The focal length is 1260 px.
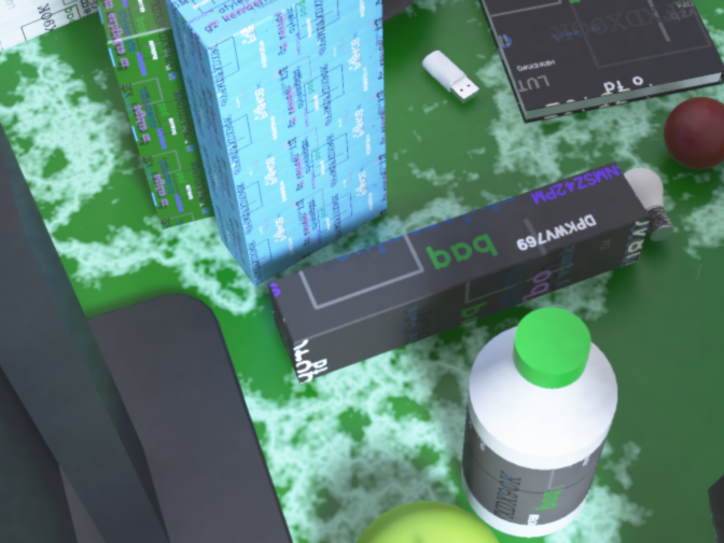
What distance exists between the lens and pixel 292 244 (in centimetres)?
66.6

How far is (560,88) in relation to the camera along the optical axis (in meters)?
0.726

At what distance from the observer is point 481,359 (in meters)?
0.538

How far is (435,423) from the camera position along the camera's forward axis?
0.632 m

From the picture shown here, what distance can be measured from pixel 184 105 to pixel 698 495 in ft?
1.024

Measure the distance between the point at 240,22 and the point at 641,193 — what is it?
10.16 inches

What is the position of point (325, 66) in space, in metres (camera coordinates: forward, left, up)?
(0.570, 0.016, 0.092)

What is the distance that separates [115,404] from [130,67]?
0.534 feet

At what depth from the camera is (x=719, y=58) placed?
0.734 m

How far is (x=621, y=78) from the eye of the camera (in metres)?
0.729

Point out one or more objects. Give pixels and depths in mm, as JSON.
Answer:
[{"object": "bottle", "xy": [537, 423], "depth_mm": 512}, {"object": "USB stick", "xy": [449, 77], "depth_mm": 736}, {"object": "box", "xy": [457, 270], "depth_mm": 627}, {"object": "bulb", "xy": [651, 202], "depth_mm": 673}]

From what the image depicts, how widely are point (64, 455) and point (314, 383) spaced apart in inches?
7.44

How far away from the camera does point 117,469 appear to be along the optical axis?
0.504 meters

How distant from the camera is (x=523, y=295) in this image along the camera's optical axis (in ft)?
2.162

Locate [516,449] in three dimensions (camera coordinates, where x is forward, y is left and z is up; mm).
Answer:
(520, -64, -73)
